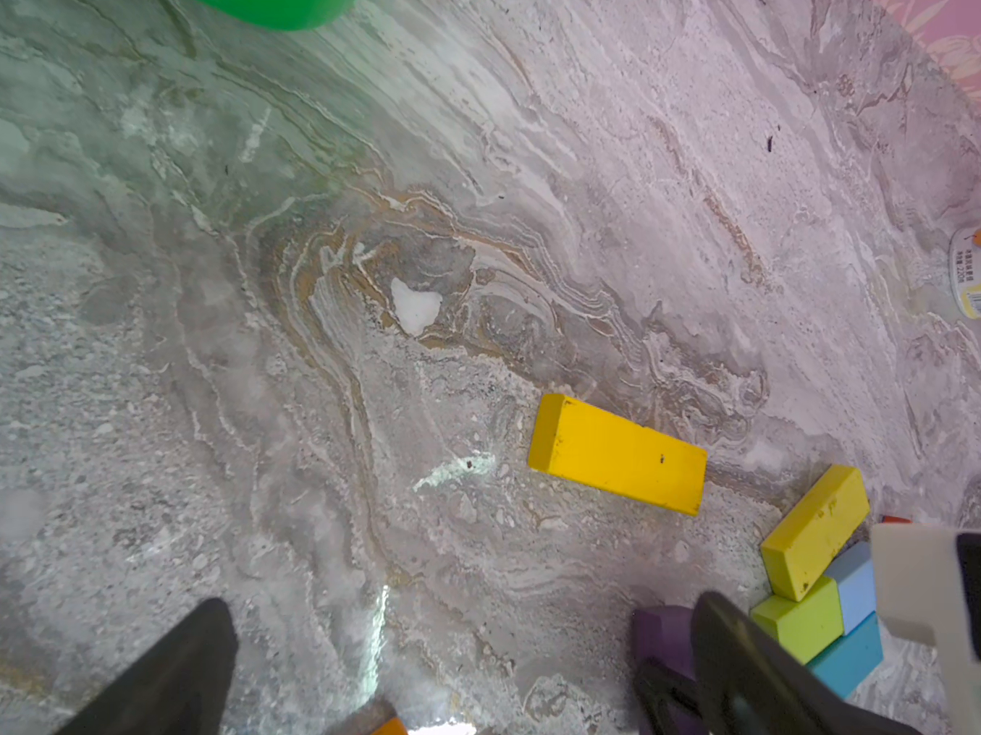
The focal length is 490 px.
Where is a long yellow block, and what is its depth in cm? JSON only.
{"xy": [592, 447], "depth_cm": 19.9}
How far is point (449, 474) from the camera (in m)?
0.185
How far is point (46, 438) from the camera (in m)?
0.131
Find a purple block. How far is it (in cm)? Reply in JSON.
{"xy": [659, 625], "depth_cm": 21.3}
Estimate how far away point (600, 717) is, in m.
0.211
